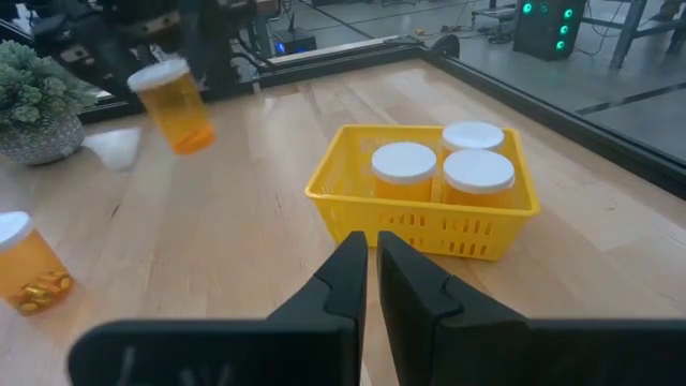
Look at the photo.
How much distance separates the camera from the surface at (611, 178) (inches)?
Approx. 12.4 in.
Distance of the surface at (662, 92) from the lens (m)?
Approx. 2.403 m.
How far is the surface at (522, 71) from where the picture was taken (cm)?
Approx. 301.1 cm.
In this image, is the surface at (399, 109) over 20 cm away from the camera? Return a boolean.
True
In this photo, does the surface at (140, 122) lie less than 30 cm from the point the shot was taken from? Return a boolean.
False
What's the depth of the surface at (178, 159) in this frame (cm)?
Approx. 43.3 cm.
